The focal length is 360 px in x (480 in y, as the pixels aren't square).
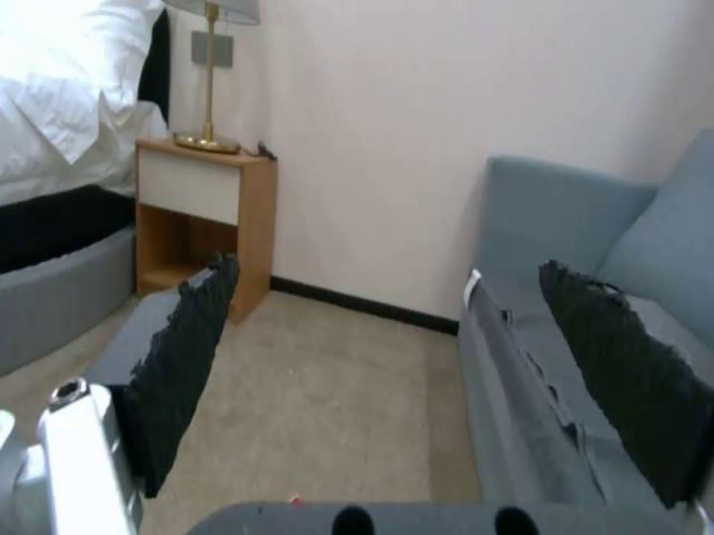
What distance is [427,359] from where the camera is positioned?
1317mm

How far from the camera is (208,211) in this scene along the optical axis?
1217mm

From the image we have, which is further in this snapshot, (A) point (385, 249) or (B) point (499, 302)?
(A) point (385, 249)

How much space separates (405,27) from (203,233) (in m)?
1.022

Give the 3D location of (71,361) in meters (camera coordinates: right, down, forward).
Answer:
(-0.775, 0.187, 0.970)

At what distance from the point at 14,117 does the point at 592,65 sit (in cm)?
170.1

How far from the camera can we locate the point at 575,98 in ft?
4.179

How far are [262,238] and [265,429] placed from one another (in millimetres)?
664

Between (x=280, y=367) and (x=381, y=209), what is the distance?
62.8 centimetres

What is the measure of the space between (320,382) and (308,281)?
0.527 metres

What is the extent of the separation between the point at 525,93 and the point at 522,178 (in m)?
0.260

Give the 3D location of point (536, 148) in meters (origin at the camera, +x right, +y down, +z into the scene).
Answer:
(0.658, -0.334, 1.326)

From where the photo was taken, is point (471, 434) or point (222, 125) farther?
point (222, 125)

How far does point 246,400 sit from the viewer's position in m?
0.969

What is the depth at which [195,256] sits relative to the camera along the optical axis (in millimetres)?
1541

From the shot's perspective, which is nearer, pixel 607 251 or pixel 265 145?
pixel 607 251

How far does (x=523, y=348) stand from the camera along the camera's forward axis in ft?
2.270

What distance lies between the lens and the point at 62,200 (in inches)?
40.35

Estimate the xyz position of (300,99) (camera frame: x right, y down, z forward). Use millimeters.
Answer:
(-231, -509, 1440)

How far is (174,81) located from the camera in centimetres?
149.5

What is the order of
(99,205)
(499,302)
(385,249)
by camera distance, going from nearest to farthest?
(499,302) → (99,205) → (385,249)

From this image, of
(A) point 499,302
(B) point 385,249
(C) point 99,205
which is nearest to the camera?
(A) point 499,302

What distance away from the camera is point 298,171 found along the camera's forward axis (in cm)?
149.0
